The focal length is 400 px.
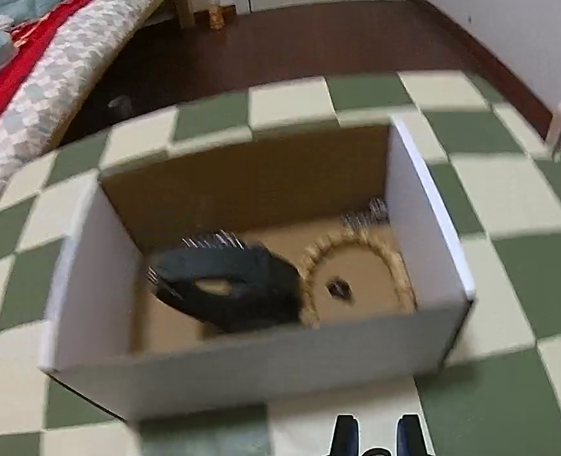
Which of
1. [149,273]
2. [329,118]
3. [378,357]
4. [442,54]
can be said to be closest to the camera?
[378,357]

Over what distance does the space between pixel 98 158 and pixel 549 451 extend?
43.6cm

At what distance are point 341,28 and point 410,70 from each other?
542 mm

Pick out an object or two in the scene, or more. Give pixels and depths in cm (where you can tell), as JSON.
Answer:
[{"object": "tan toothed clip", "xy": [356, 278], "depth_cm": 22.6}, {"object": "open white cardboard box", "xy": [255, 366], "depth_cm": 15.3}, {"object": "black hair clip", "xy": [226, 285]}, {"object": "green-and-cream checkered table", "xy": [501, 285], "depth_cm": 20.9}]

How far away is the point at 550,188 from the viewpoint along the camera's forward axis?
25.9 cm

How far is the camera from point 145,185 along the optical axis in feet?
0.755

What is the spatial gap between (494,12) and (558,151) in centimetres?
95.7

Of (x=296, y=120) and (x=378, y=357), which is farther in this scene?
(x=296, y=120)

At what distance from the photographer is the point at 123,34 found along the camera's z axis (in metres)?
0.916

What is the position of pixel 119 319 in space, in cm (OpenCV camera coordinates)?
(-9.7, 4.7, 21.7)

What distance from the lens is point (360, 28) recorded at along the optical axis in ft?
5.465

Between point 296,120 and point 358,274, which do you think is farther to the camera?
point 296,120

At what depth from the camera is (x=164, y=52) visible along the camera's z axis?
5.900 feet

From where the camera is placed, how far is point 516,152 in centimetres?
29.0

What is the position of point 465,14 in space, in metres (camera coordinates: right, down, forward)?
(0.705, -0.974, 1.415)

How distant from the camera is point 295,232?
10.09 inches

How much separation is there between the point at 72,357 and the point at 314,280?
14.0 cm

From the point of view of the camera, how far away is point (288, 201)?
0.249m
